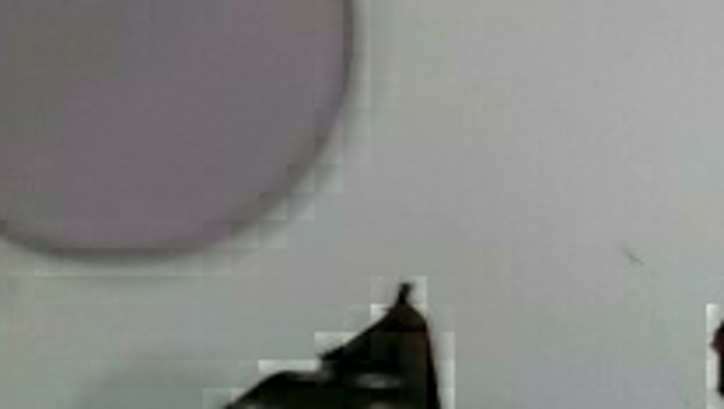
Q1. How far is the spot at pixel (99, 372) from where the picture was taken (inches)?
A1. 22.6 inches

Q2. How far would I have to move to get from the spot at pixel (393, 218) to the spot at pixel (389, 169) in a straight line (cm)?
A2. 2.6 centimetres

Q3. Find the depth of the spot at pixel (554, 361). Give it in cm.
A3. 57.4 centimetres

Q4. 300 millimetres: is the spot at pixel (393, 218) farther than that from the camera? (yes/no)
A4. yes

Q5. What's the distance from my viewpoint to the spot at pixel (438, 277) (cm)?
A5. 57.3 centimetres

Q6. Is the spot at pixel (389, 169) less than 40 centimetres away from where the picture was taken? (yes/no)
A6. no

